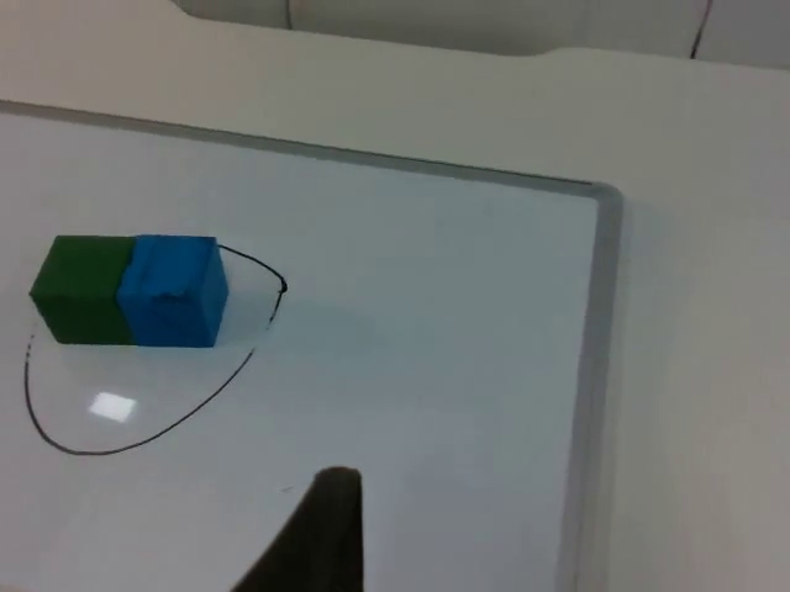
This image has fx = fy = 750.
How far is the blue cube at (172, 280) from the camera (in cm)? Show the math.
True size ≈ 6.9 cm
Edge pixels: (172, 236), (172, 345)
Size in the image = 345 - 236 = 109 px
Depth = focal length * true size / size in the image = 750 * 6.9 / 109 = 47.5 cm
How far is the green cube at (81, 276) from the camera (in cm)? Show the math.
True size ≈ 6.7 cm
Edge pixels: (81, 343), (82, 236)
Size in the image = sqrt((82 - 81)^2 + (343 - 236)^2) = 107 px
Depth = focal length * true size / size in the image = 750 * 6.7 / 107 = 47.0 cm
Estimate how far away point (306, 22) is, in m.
0.79
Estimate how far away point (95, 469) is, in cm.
42.5
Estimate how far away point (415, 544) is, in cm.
39.2
